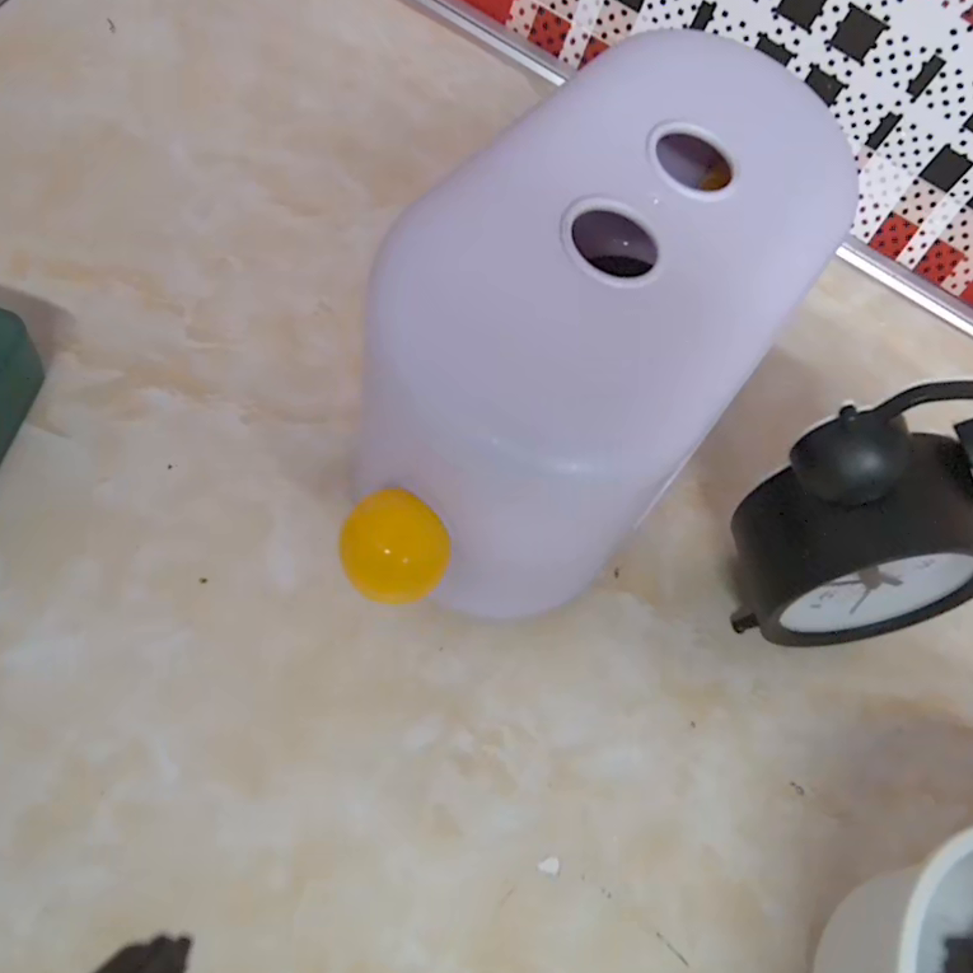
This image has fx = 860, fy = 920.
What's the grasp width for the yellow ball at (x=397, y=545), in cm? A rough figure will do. roughly 3 cm
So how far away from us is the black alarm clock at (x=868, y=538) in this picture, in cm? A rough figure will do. roughly 27 cm
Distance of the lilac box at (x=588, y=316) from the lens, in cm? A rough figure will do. roughly 23 cm
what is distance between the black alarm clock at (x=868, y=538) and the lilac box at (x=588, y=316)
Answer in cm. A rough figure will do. roughly 12 cm
